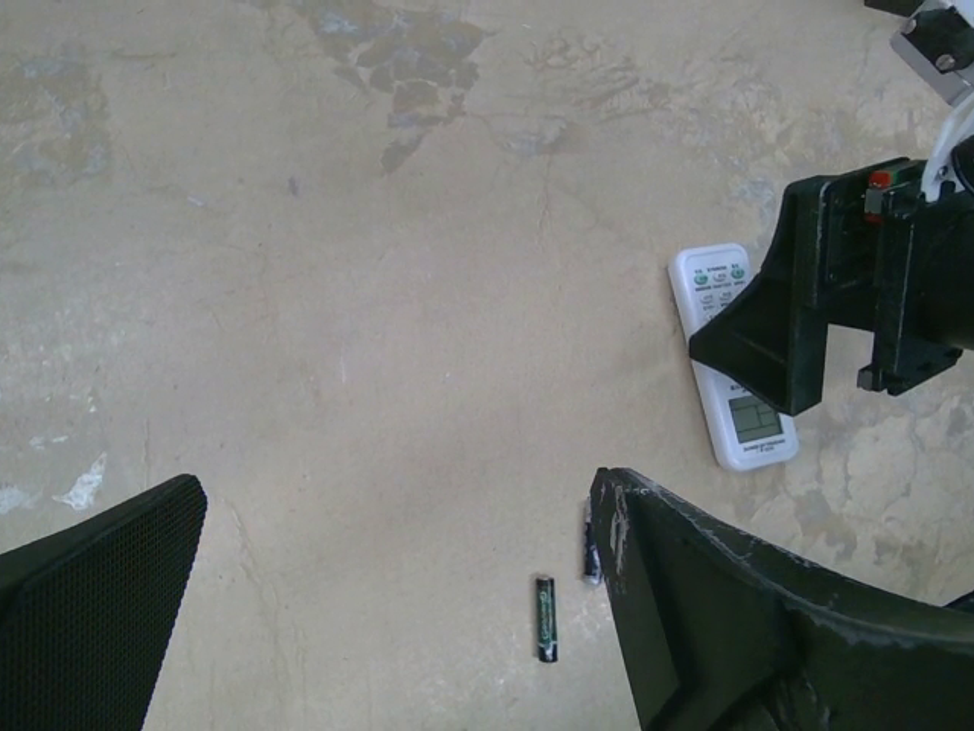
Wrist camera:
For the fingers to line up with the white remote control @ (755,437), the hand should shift 187 mm right.
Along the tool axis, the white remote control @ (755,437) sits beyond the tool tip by 137 mm.
